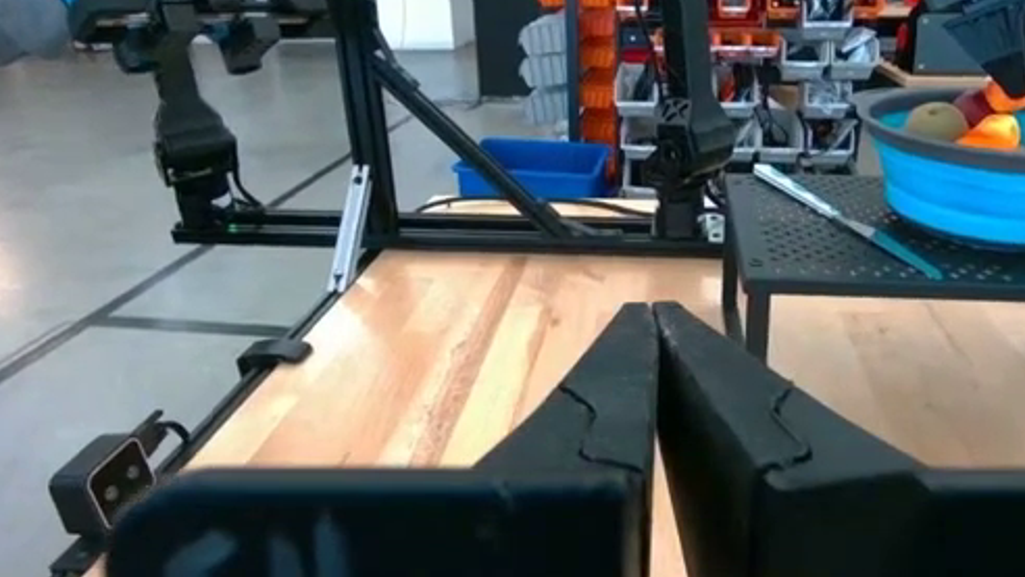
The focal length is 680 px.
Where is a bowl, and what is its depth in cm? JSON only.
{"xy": [998, 198], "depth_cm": 43.5}
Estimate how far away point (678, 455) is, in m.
0.09
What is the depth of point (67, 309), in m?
2.50
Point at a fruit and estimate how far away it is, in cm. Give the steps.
Position in the image: (938, 115)
Edges: (907, 121), (965, 121)
Span in pixels = 965 - 907 = 58 px
True span ≈ 4.2 cm
Depth = focal length * true span / span in pixels = 680 * 4.2 / 58 = 49.2 cm
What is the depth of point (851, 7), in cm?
219.2
